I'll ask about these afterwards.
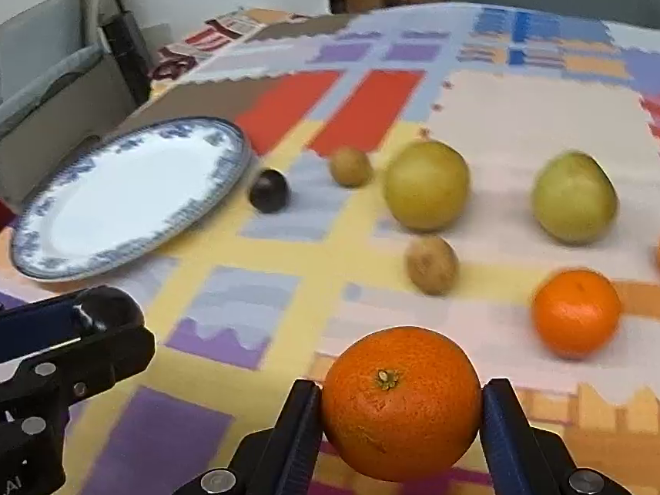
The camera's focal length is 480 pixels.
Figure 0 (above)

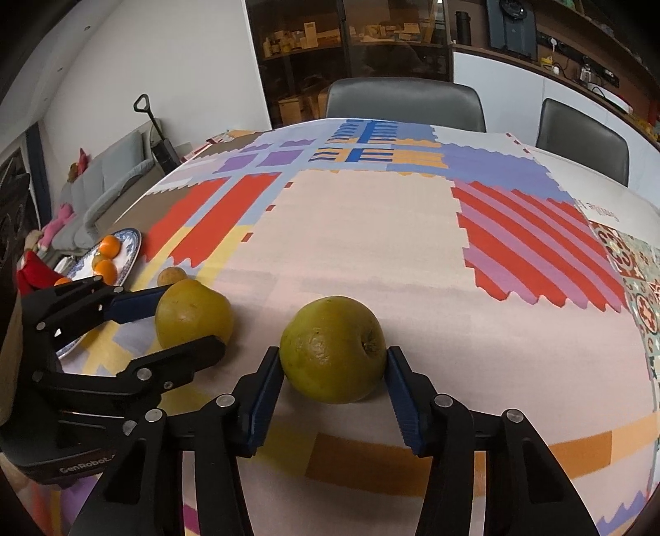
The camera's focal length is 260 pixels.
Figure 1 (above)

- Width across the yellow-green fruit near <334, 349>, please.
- Close to 4.5 cm.
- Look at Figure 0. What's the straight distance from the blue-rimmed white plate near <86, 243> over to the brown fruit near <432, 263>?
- It comes to 25.6 cm.
